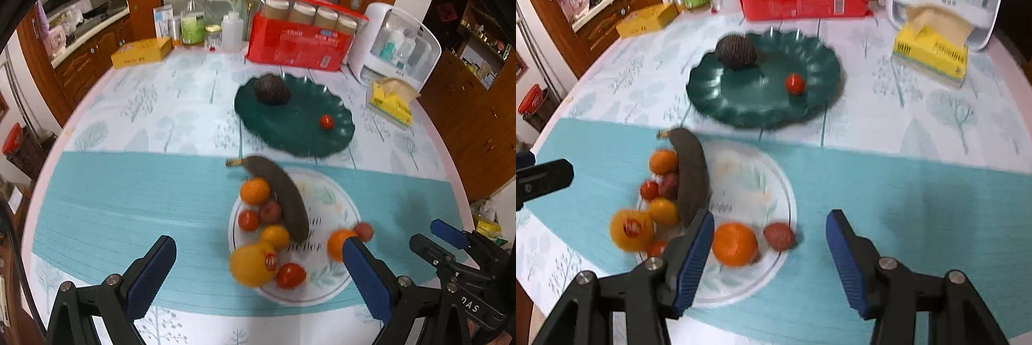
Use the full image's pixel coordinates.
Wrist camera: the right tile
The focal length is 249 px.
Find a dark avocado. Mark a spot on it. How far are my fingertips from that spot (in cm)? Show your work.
Where the fingertips would meet: at (771, 217), depth ≈ 12.9 cm
Dark avocado: at (736, 52), depth ≈ 36.9 cm
Forward = object depth − fingertip depth = 36.9 − 12.9 = 24.0 cm
Right of the fingertips ≈ -5.3 cm
Down from the fingertips ≈ -18.8 cm
Straight-line distance = √(forward² + right² + down²) = √(24.0² + (-5.3)² + (-18.8)²) = 30.9 cm
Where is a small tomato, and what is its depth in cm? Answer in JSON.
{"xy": [794, 84], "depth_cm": 33.6}
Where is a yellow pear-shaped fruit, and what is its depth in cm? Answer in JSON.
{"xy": [632, 230], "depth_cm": 22.2}
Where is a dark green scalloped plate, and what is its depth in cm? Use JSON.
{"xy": [744, 101], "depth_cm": 35.9}
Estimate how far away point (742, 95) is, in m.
0.366
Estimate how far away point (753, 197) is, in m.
0.275
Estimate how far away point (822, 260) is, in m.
0.224
